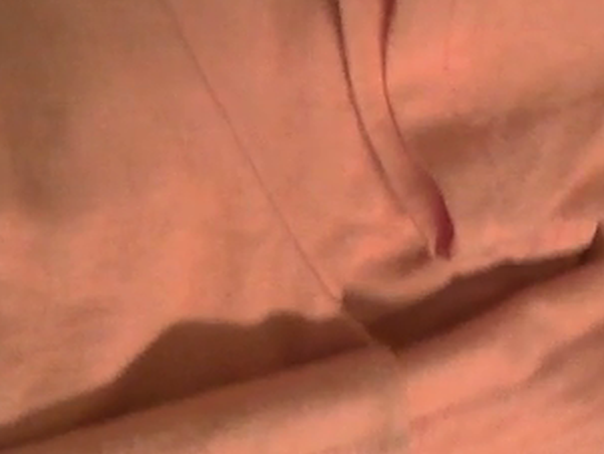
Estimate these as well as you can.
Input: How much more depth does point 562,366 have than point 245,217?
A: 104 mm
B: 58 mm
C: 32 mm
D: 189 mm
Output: C: 32 mm
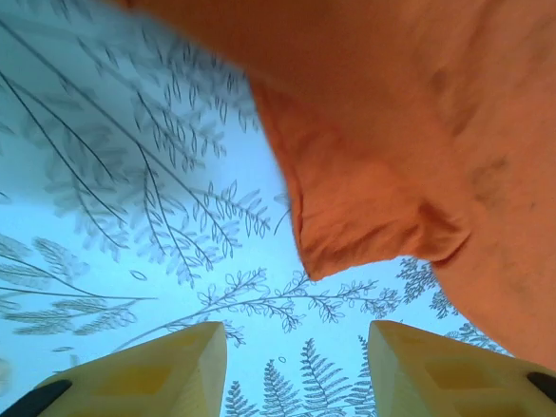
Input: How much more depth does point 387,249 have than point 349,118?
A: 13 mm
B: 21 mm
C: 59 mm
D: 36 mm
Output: D: 36 mm
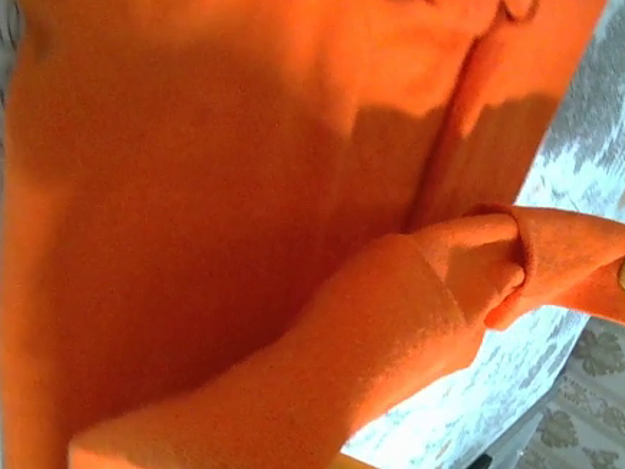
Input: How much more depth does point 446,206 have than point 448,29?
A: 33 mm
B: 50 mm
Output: B: 50 mm
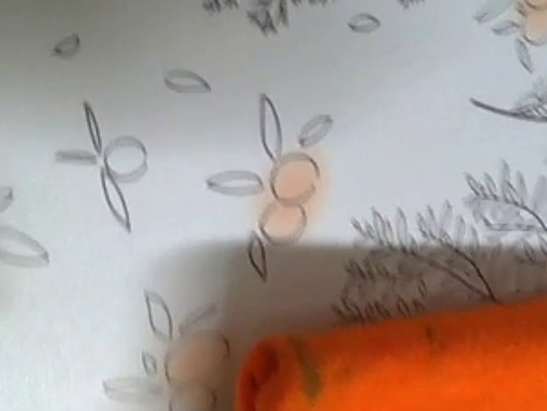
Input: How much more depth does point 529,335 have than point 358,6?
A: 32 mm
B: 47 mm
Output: A: 32 mm
